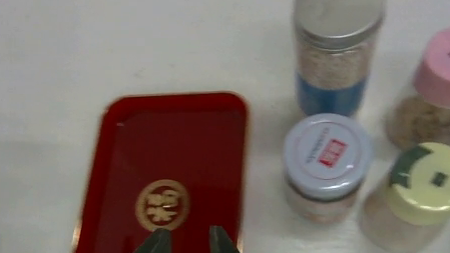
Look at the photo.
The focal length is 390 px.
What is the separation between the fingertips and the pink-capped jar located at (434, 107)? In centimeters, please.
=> That's about 23.9cm.
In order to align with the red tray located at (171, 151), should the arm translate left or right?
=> Left for the red tray located at (171, 151).
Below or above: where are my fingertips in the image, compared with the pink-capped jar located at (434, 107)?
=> The fingertips appear below the pink-capped jar located at (434, 107) in the image.
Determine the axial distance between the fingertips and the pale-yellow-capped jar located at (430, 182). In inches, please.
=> About 2.9in, forward only.
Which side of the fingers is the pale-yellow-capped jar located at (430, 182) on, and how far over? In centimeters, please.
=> Roughly 14.6cm to the right for the pale-yellow-capped jar located at (430, 182).
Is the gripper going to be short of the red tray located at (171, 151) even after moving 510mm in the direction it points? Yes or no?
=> no
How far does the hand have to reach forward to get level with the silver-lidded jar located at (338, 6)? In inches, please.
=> Around 6.6in to go.
